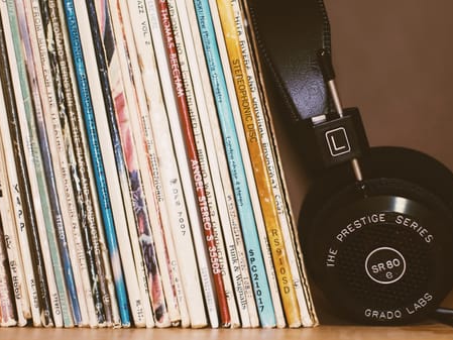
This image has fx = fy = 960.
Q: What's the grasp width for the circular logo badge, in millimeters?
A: 18 millimetres
